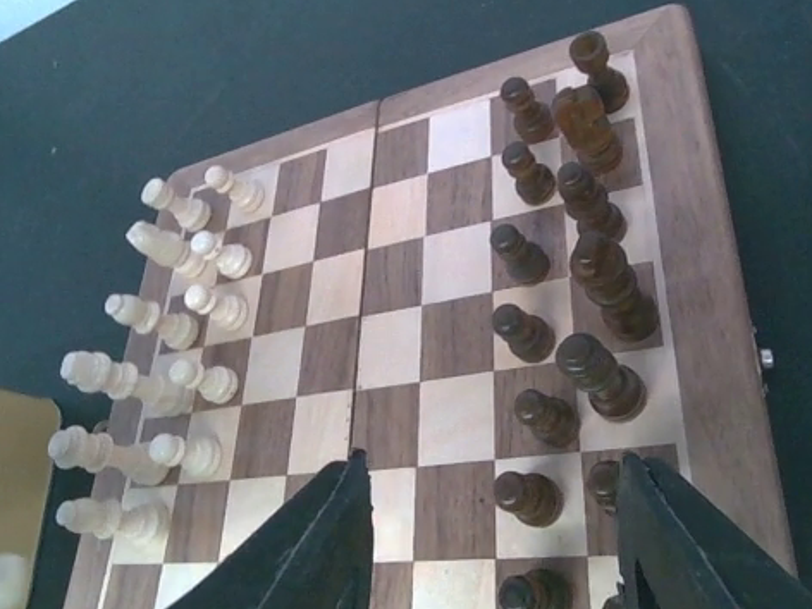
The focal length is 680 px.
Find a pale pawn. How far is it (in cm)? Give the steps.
Pixel: (193, 210)
Endpoints: (143, 188), (205, 221)
Size in pixels = sqrt((205 - 143)^2 + (221 - 188)^2) = 70 px
Physical size: about 3.3 cm
Depth = focal length * physical size / size in pixels = 680 * 3.3 / 70 = 32.1 cm
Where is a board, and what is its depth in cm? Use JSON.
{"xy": [369, 348], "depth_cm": 26.4}
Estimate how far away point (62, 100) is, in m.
0.536
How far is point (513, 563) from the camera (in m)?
0.206
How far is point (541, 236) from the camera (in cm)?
25.2
